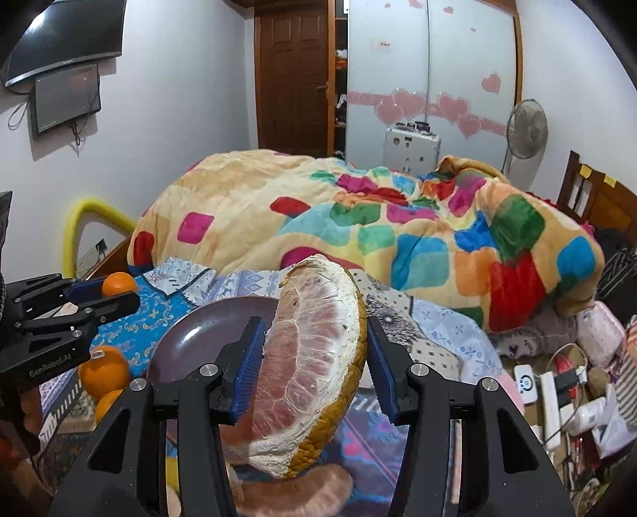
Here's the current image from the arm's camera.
Q1. Of the spot at pixel <485, 94> and the spot at pixel <192, 255>, which has the smaller depth?
Options: the spot at pixel <485, 94> | the spot at pixel <192, 255>
A1. the spot at pixel <192, 255>

Q2. what is distance of the spot at pixel <162, 122> to the camera
Options: 48.0 inches | 77.8 inches | 29.7 inches | 18.3 inches
A2. 48.0 inches

Q3. How far does the spot at pixel <260, 192> lie from the point of view of this shot?
Options: 133.8 inches | 25.0 inches | 43.8 inches | 76.6 inches
A3. 25.0 inches

Q4. Please give distance of the spot at pixel <260, 192> from the spot at pixel <299, 360>.
Options: 42.3 inches | 23.7 inches | 7.4 inches | 13.3 inches
A4. 23.7 inches

